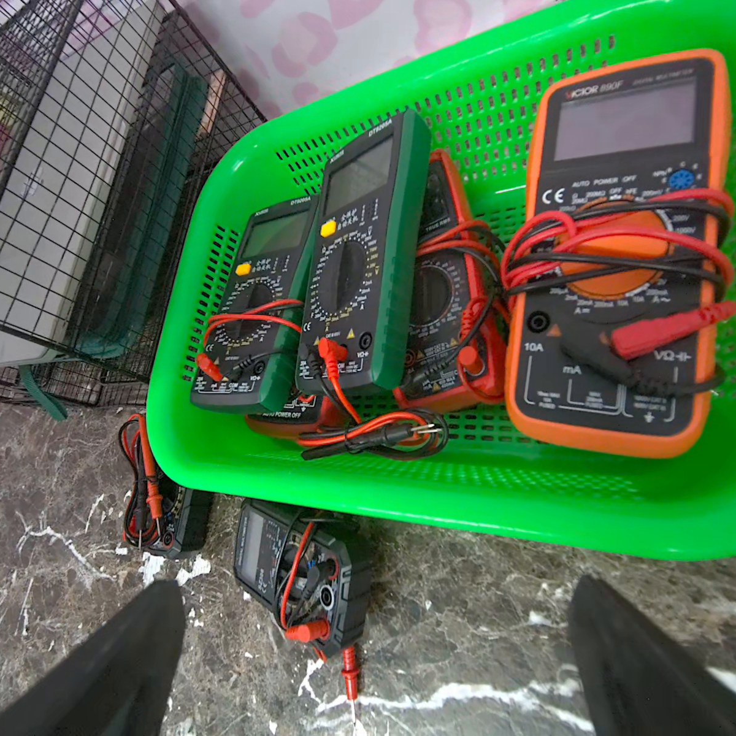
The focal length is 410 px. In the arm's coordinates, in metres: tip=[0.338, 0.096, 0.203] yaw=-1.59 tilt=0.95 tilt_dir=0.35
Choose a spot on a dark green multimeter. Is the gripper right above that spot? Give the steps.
Dark green multimeter: pixel (364, 228)
Going straight down, the gripper lands at: (516, 574)
Gap right in the picture ~ -0.052 m
Gap up in the picture ~ 0.184 m
Picture right, in the arm's axes = (cos(yaw), sin(yaw)) = (cos(-1.59), sin(-1.59)) = (-0.019, -1.000)
Picture up, in the arm's axes = (-sin(yaw), cos(yaw)) = (1.000, -0.019)
Move = gap right * picture right + gap up * picture up = -0.052 * (-0.019, -1.000) + 0.184 * (1.000, -0.019) = (0.185, 0.049) m
New position = tip + move = (0.338, 0.096) + (0.185, 0.049) = (0.523, 0.145) m
Distance to move = sqrt(0.185**2 + 0.049**2) = 0.191 m
Lined up (within 0.02 m)? 0.191 >= 0.02, so no
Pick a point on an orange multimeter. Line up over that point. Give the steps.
Orange multimeter: pixel (618, 272)
Going straight down, the gripper lands at: (516, 574)
Gap right in the picture ~ 0.073 m
Gap up in the picture ~ 0.112 m
Picture right, in the arm's axes = (cos(yaw), sin(yaw)) = (cos(-1.59), sin(-1.59)) = (-0.019, -1.000)
Picture up, in the arm's axes = (-sin(yaw), cos(yaw)) = (1.000, -0.019)
Move = gap right * picture right + gap up * picture up = 0.073 * (-0.019, -1.000) + 0.112 * (1.000, -0.019) = (0.111, -0.075) m
New position = tip + move = (0.338, 0.096) + (0.111, -0.075) = (0.449, 0.021) m
Distance to move = sqrt(0.111**2 + (-0.075)**2) = 0.134 m
Lined up to begin with (within 0.02 m)? 0.134 >= 0.02, so no
